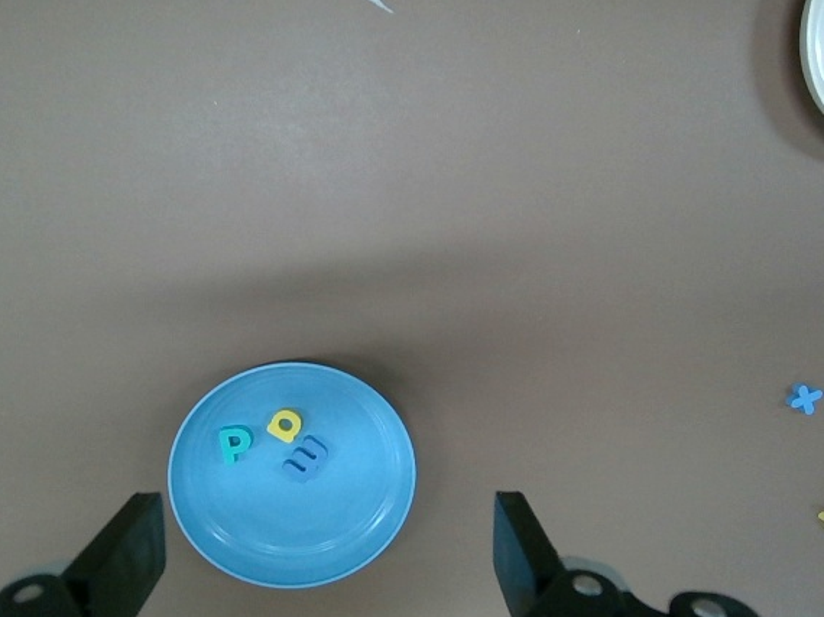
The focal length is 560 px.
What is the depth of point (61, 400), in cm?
44.7
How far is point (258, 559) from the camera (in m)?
0.471
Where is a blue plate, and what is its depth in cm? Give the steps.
Pixel: (298, 513)
Edges: (169, 475), (415, 475)
Size in pixels = 415 − 169 = 246 px
Actual size ≈ 19.7 cm
Distance from the camera = focal length × actual size / size in pixels = 560 × 19.7 / 246 = 44.8 cm
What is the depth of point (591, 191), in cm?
45.0
